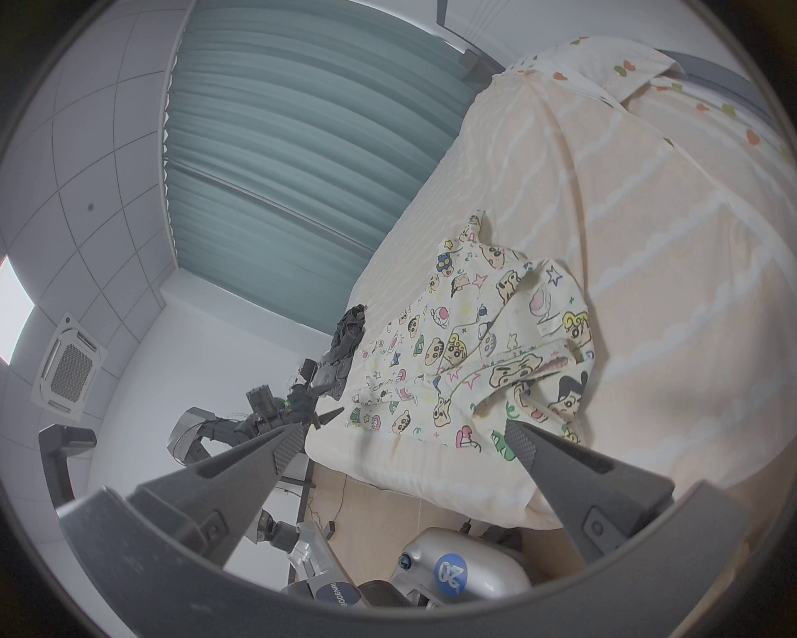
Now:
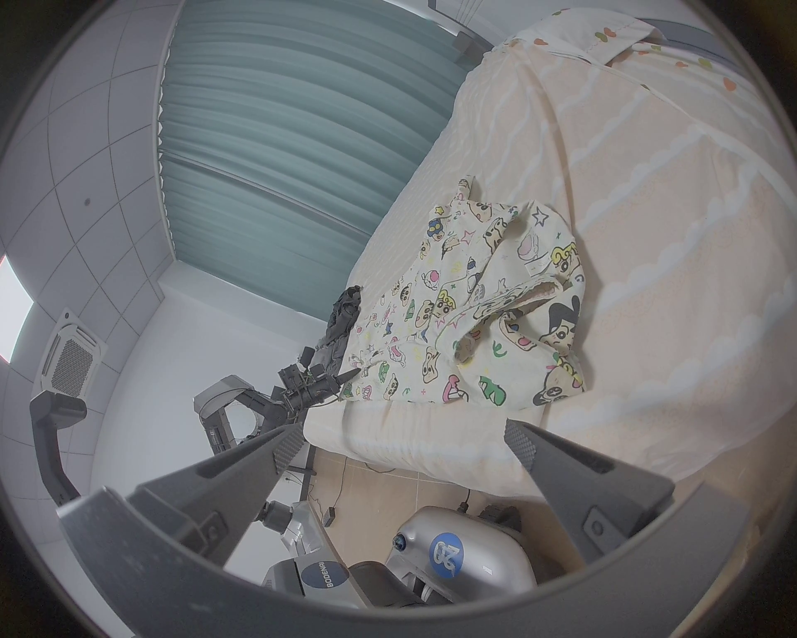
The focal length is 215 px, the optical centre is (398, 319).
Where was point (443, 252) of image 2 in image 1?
[452, 290]
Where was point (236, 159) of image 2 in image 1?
[240, 171]
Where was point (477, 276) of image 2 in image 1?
[488, 324]
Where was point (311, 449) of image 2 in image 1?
[311, 462]
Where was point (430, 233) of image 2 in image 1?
[439, 268]
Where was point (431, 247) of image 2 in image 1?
[441, 283]
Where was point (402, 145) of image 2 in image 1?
[406, 161]
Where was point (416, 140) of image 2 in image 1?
[420, 157]
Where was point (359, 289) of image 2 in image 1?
[363, 309]
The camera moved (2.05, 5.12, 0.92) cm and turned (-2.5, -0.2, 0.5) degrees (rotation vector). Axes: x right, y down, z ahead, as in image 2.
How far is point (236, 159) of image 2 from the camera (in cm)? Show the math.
Match in image 1: (240, 171)
Lens distortion: too large to triangulate
Depth by eye: about 128.8 cm
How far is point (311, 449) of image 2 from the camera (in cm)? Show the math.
Match in image 1: (311, 462)
Lens distortion: too large to triangulate
Depth by eye: about 241.4 cm
